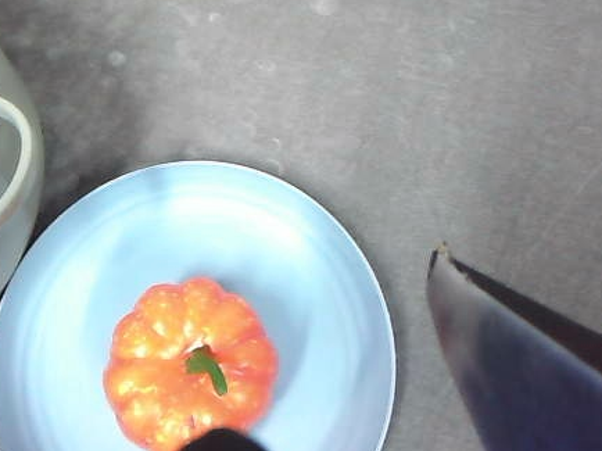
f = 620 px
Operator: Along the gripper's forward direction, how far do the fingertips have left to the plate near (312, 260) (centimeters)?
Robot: 18.1
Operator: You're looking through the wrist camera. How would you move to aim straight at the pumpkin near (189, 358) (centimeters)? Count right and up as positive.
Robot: [-1.0, -11.3]
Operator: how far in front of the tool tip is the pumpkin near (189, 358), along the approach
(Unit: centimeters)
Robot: 10.6
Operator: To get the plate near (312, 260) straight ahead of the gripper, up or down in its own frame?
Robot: down
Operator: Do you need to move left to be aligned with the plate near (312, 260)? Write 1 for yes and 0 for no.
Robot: 0
